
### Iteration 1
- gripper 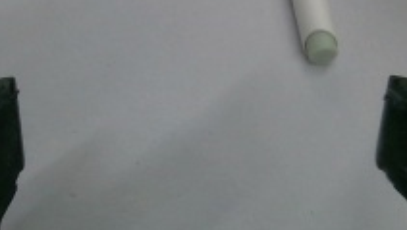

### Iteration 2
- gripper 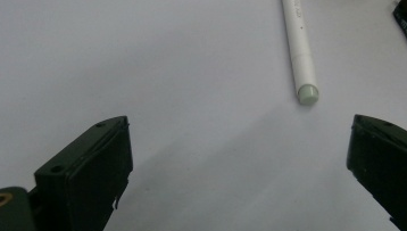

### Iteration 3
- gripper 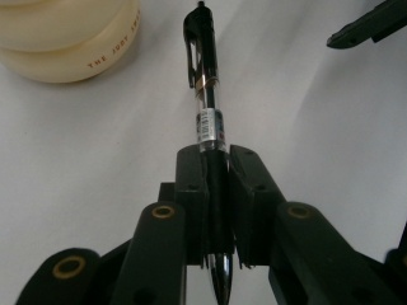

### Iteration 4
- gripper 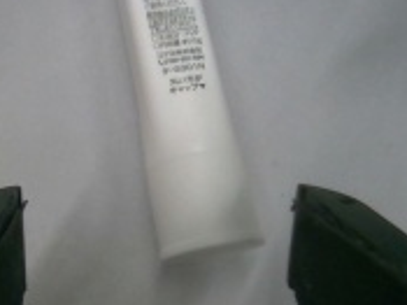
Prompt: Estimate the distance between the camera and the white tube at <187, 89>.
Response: 12.3cm

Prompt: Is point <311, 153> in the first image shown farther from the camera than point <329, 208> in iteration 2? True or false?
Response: true

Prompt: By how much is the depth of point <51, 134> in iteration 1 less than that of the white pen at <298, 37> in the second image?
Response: 2.8cm

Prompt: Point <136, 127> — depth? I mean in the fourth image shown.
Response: 14.0cm

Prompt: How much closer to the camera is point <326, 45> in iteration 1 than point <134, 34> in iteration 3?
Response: 2.4cm

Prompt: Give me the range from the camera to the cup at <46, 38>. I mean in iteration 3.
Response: 13.3cm

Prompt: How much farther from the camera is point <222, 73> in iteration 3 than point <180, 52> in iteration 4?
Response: 6.9cm

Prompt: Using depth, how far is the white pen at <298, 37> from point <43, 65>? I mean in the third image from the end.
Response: 15.5cm

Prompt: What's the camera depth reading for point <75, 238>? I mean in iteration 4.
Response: 12.7cm

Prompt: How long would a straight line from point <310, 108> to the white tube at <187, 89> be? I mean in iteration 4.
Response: 4.4cm

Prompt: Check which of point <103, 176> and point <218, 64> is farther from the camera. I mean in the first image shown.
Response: point <218, 64>

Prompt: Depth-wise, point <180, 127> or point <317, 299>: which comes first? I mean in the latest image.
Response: point <317, 299>

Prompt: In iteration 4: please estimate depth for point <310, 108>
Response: 15.1cm

